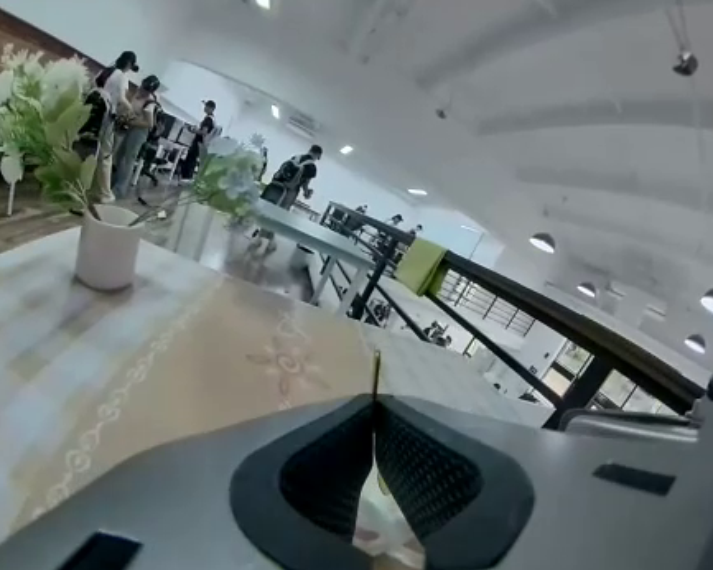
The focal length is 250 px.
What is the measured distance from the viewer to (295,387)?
281 millimetres

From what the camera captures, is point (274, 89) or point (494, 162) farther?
point (494, 162)

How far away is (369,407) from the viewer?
9.8 cm

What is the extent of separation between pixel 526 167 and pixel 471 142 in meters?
0.96

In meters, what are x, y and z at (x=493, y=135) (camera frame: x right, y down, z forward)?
(2.024, -2.216, 3.052)

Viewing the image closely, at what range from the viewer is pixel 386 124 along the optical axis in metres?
3.29

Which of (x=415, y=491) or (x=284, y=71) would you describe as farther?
(x=284, y=71)

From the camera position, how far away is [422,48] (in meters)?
2.21

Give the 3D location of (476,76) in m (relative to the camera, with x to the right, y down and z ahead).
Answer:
(1.420, -2.484, 2.232)

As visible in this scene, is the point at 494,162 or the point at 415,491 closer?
the point at 415,491

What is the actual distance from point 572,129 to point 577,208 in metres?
1.62

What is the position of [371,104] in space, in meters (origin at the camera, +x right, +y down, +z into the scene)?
(0.203, -2.634, 3.128)

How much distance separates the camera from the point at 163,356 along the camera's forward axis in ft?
0.70

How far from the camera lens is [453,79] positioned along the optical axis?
246.2cm

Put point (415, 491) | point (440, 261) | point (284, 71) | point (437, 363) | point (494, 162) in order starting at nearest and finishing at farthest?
point (415, 491)
point (437, 363)
point (440, 261)
point (284, 71)
point (494, 162)

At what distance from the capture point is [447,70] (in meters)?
2.36

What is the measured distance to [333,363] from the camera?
367 mm

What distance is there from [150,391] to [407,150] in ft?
13.37

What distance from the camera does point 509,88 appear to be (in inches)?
83.68

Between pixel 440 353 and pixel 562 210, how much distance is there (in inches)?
182.12

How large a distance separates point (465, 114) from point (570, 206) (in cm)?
232.9

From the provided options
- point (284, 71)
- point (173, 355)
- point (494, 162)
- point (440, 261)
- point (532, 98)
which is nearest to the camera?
point (173, 355)

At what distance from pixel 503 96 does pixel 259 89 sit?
10.627ft
